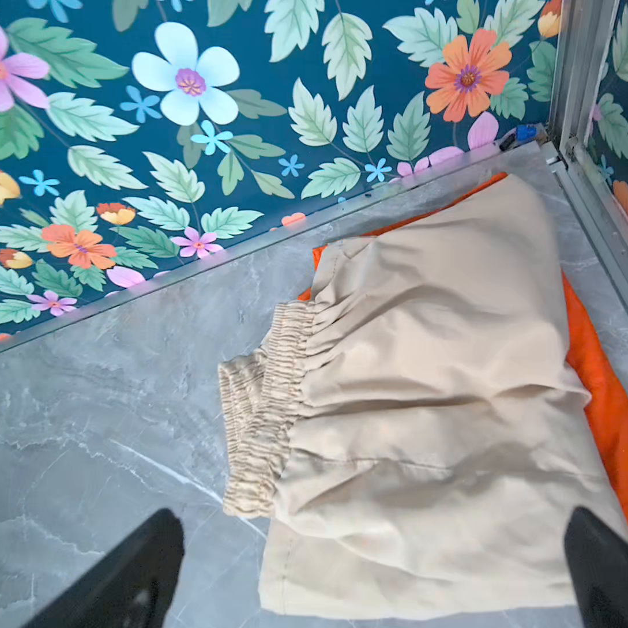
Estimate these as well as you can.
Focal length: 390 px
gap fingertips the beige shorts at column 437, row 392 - 220 millimetres
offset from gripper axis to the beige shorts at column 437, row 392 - right: 57 millimetres, down: 108 millimetres
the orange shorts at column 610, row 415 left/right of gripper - right
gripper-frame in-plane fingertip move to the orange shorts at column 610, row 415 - right: 177 millimetres, down: 105 millimetres
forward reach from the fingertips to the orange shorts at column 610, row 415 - 154 millimetres
